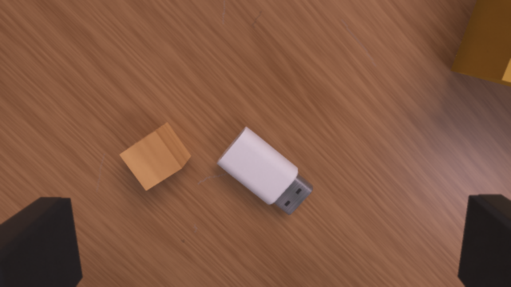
To bring the tool in line with the cube seen at x=156, y=156, nudge it left.
In the wrist camera image, pointing straight at the point at x=264, y=68 requires the gripper to move up.
The along-axis distance from the fingertips to the cube seen at x=156, y=156 works out to 5.5 centimeters.
The side offset from the fingertips to the point at x=239, y=68 works out to 1.1 centimeters left.
For the fingertips to be even with the plug seen at x=265, y=171, the arm must advance 5.9 centimeters.
Relative to the jaws, the side-to-side position of the point at x=264, y=68 is 0.1 centimeters left.
The gripper's remaining advance to be level with the point at x=264, y=68 is 7.2 centimeters.
